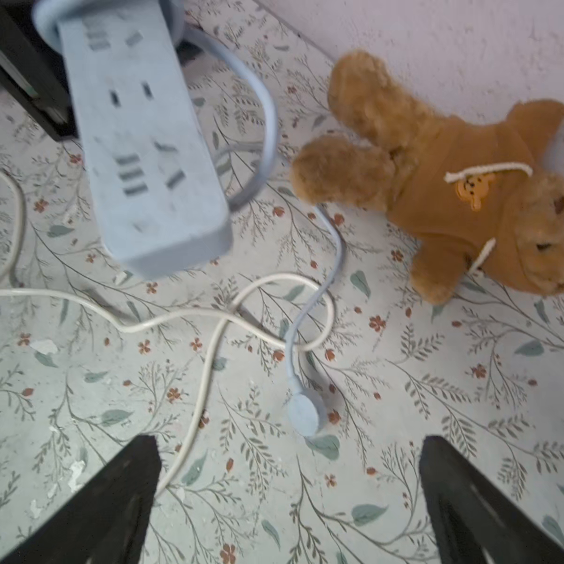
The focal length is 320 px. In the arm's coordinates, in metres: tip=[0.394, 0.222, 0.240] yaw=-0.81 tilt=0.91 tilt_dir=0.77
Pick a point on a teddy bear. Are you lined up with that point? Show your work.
Teddy bear: at (454, 179)
Where the gripper would land if lowered straight down: (294, 443)
Gap right in the image ≈ 0.153 m
Gap up in the image ≈ 0.213 m
Image right, in the arm's axes = (cos(yaw), sin(yaw)) = (cos(-0.81), sin(-0.81)) = (0.689, -0.724)
Image up, in the arm's axes = (-sin(yaw), cos(yaw)) = (0.724, 0.689)
Move = gap right · image right + gap up · image up = 0.153 · (0.689, -0.724) + 0.213 · (0.724, 0.689) = (0.260, 0.036) m
New position = tip + move = (0.394, 0.222) + (0.260, 0.036) = (0.654, 0.258) m
Length of the move = √(0.260² + 0.036²) = 0.262 m
Lined up (within 0.02 m)? 0.262 ≥ 0.02, so no
